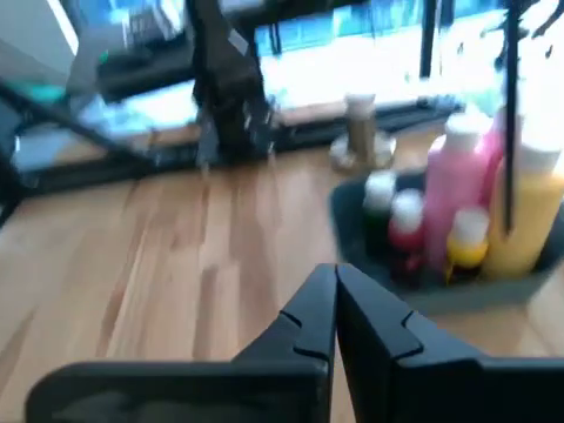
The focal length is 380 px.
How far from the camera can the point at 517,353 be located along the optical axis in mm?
313

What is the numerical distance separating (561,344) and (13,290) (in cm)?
59.0

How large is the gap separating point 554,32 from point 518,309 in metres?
3.503

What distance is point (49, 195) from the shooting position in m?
0.637

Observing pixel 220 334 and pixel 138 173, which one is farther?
pixel 138 173

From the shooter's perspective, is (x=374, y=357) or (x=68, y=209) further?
(x=68, y=209)

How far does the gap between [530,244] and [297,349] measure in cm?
31.2

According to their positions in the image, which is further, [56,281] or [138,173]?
[138,173]

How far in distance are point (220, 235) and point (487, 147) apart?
323mm

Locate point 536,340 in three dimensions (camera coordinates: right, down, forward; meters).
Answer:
(0.223, 0.113, 0.318)

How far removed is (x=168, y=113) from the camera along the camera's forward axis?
0.814m

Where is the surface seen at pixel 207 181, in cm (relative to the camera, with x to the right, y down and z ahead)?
(-11.4, -4.6, 59.4)

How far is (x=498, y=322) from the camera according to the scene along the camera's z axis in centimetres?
33.7

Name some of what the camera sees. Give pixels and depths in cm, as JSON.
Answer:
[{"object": "yellow bottle", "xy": [531, 206], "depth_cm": 27.5}, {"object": "tall pink bottle", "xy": [460, 176], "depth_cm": 30.3}]

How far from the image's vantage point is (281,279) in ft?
1.380

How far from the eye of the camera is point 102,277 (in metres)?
0.470

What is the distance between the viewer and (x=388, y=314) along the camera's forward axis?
7.2 centimetres

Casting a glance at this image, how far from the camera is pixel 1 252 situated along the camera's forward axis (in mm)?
541
